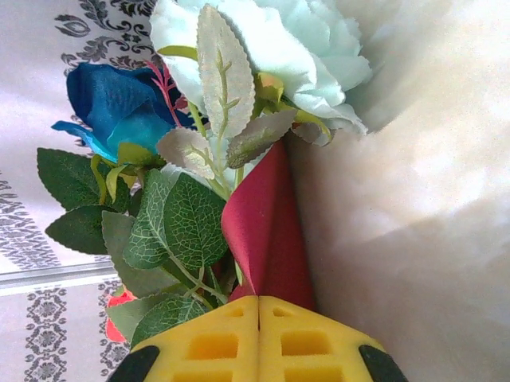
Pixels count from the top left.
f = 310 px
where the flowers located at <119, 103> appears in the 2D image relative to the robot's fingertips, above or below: above
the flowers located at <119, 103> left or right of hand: left
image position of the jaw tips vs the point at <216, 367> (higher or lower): higher
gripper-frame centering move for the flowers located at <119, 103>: 2.3 inches left; 1.9 inches up
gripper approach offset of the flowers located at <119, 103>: 2.8 inches
